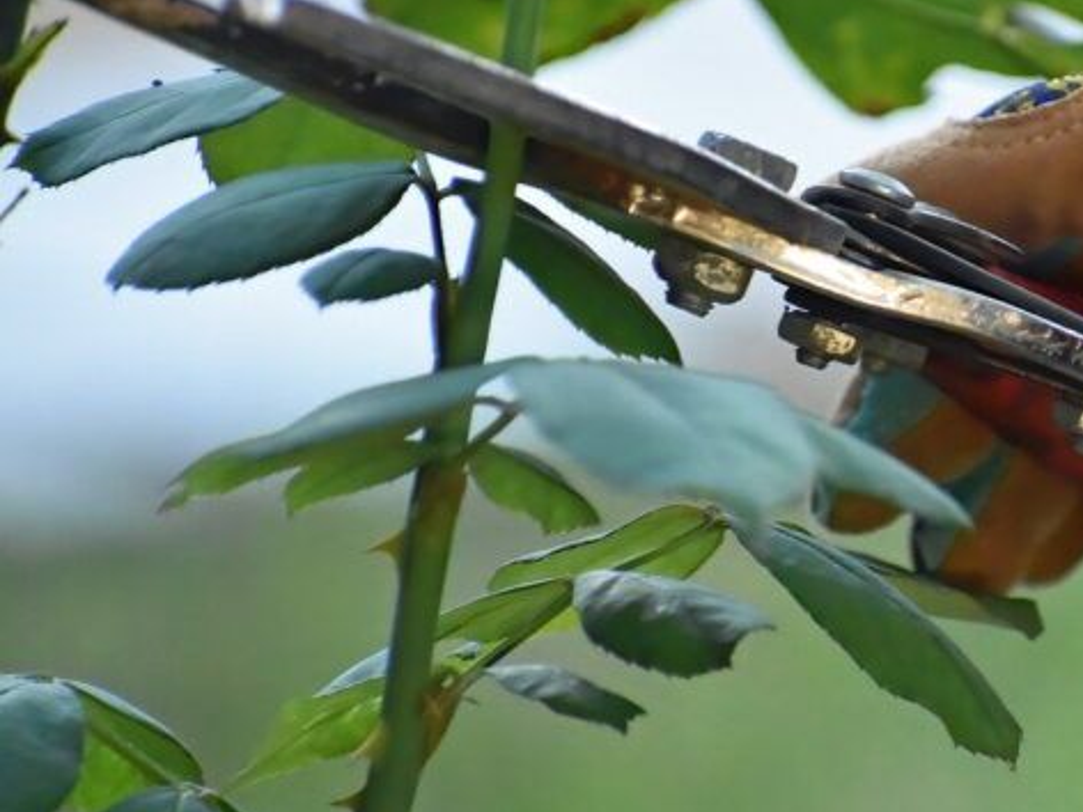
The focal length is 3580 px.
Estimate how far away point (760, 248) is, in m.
0.478
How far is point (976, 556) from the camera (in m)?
0.604
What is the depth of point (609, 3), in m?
0.644
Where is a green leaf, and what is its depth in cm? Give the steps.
Position in the image: (707, 439)
Opposite edges: (510, 379), (960, 508)
Size in pixels = sqrt((960 - 510)^2 + (508 - 379)^2) = 468 px
True size ≈ 5.1 cm
Distance = focal length * true size / size in pixels = 3580 * 5.1 / 468 = 39.0 cm
